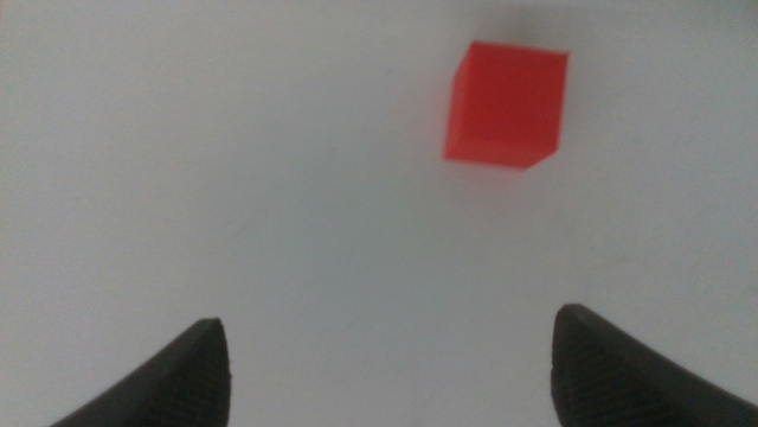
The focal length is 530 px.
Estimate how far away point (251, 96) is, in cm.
31.0
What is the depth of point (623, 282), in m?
0.31
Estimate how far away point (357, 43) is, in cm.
31.5
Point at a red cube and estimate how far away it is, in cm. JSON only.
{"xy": [508, 104], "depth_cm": 26.1}
